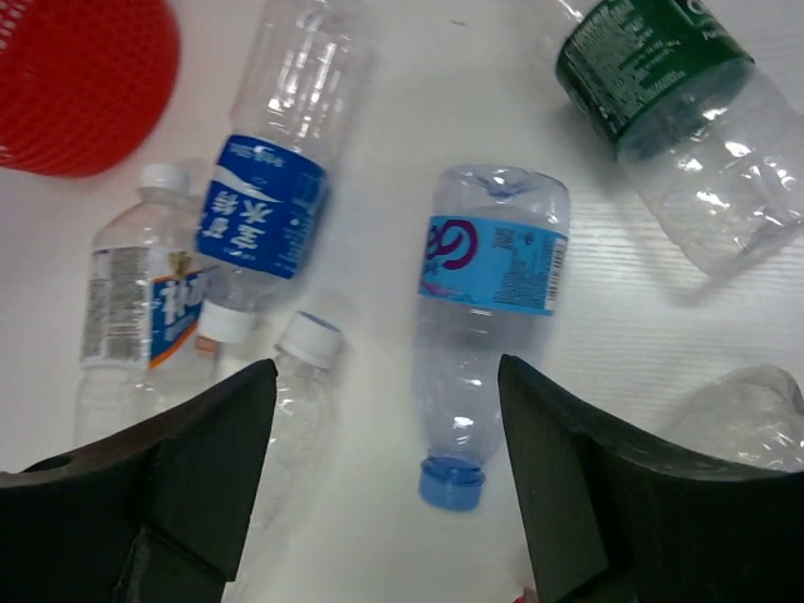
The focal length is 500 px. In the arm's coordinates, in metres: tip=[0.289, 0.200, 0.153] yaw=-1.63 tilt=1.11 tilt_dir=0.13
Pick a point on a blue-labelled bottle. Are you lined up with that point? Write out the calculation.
Blue-labelled bottle: pixel (308, 62)
Spot straight below the gripper: (478, 384)
Gap right in the image ≈ -0.082 m
Gap up in the image ≈ 0.185 m
Image right, in the arm's axes = (cos(yaw), sin(yaw)) = (cos(-1.63), sin(-1.63)) = (-0.059, -0.998)
Image up, in the arm's axes = (-sin(yaw), cos(yaw)) = (0.998, -0.059)
Move = gap right × image right + gap up × image up = -0.082 × (-0.059, -0.998) + 0.185 × (0.998, -0.059) = (0.189, 0.071) m
New position = tip + move = (0.289, 0.200) + (0.189, 0.071) = (0.478, 0.271) m
Distance to move = √(0.189² + 0.071²) = 0.202 m
Lined up (within 0.02 m)? 0.202 ≥ 0.02, so no
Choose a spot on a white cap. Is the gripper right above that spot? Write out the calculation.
White cap: pixel (310, 339)
Spot straight below the gripper: (478, 384)
Gap right in the image ≈ -0.078 m
Gap up in the image ≈ 0.023 m
Image right, in the arm's axes = (cos(yaw), sin(yaw)) = (cos(-1.63), sin(-1.63)) = (-0.059, -0.998)
Image up, in the arm's axes = (-sin(yaw), cos(yaw)) = (0.998, -0.059)
Move = gap right × image right + gap up × image up = -0.078 × (-0.059, -0.998) + 0.023 × (0.998, -0.059) = (0.028, 0.076) m
New position = tip + move = (0.289, 0.200) + (0.028, 0.076) = (0.317, 0.276) m
Distance to move = √(0.028² + 0.076²) = 0.081 m
Lined up (within 0.02 m)? 0.081 ≥ 0.02, so no
